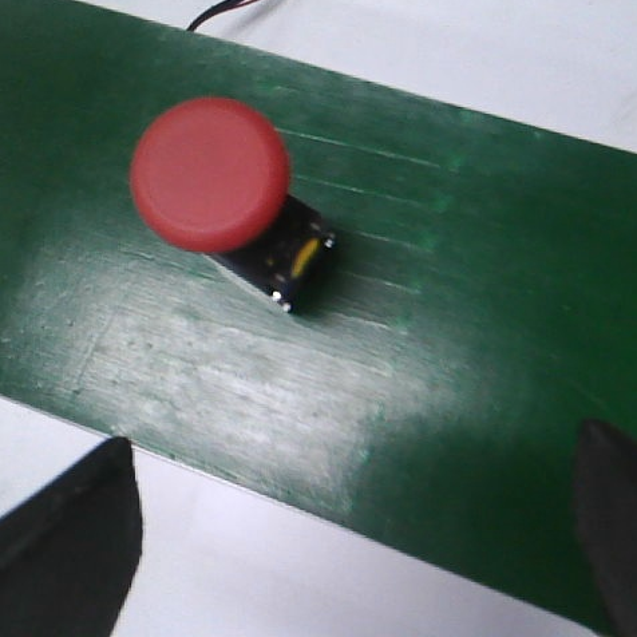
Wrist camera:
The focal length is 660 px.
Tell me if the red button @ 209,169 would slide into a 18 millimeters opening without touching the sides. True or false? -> False.
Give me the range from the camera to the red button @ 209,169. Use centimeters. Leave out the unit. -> 14.4
